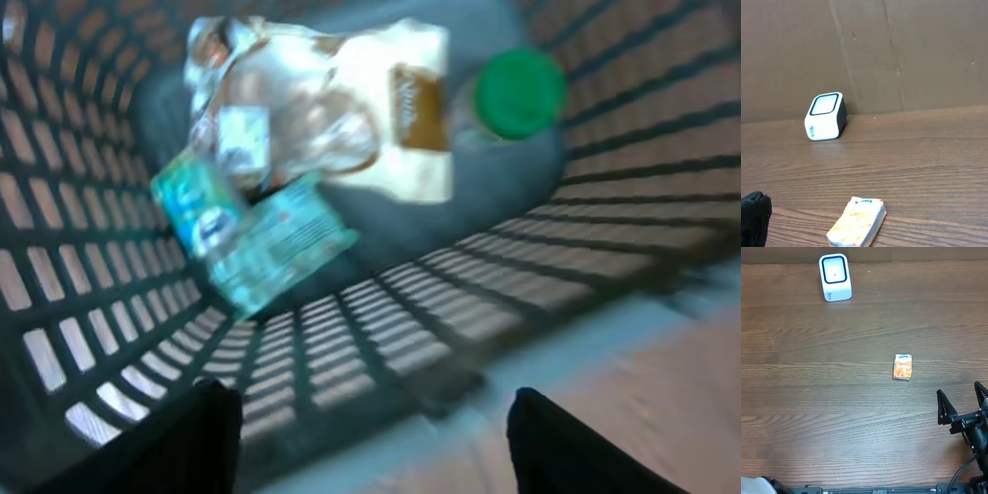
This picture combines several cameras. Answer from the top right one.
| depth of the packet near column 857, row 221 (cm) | 29.1 |
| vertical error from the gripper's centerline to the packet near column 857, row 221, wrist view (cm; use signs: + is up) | -16.7 |
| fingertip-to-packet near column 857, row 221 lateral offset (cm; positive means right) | -3.7 |
